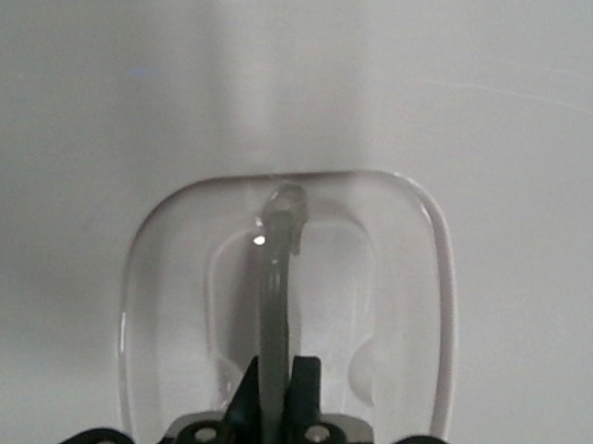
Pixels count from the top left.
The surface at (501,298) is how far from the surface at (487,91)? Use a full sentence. As the crow flies, the surface at (487,91) to the surface at (501,298) is 0.062 m.
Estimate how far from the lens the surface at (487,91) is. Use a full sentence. In camera coordinates, the surface at (487,91) has a depth of 0.156 m.
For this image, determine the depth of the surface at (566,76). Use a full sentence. The surface at (566,76) is at a depth of 0.157 m.
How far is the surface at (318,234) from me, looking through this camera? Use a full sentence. The distance from the camera to the surface at (318,234) is 0.158 m.
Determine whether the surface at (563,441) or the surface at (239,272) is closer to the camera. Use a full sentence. Of the surface at (563,441) and the surface at (239,272), the shallower in depth is the surface at (239,272).
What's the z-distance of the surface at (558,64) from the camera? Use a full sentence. The distance from the camera to the surface at (558,64) is 0.155 m.
